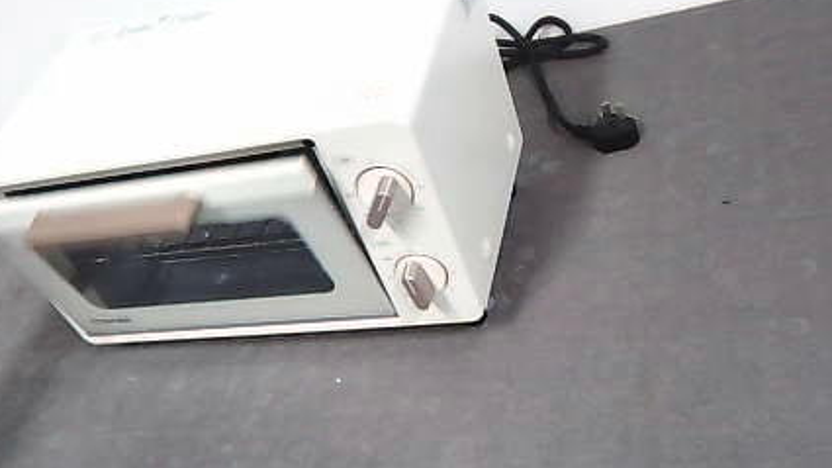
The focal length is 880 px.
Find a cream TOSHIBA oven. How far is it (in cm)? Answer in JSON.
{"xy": [286, 161], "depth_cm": 55.2}
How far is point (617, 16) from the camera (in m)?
0.87
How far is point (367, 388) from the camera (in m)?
0.66
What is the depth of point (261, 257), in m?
0.64
